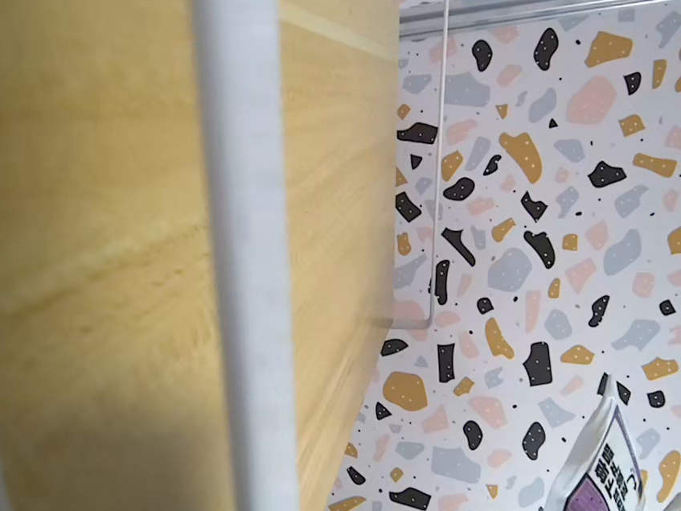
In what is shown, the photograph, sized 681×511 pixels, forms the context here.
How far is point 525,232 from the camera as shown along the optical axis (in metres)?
0.76

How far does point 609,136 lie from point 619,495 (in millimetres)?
575

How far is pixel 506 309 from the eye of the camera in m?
0.76

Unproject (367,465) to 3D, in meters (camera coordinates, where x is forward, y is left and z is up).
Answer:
(0.791, -0.036, -0.296)

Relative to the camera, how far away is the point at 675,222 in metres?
0.73

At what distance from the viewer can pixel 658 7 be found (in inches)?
28.96

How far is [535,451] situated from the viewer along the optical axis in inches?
29.51

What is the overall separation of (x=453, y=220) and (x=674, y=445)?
1.281 feet

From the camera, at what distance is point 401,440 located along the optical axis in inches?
30.87

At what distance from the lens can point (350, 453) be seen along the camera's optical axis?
2.616 feet

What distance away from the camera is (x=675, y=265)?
0.73 meters

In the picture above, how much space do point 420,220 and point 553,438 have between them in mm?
331

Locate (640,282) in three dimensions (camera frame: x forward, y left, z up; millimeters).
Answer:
(735, -380, -37)

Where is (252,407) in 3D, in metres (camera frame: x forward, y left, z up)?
(0.060, 0.010, -0.017)

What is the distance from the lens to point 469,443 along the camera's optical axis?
0.77 meters
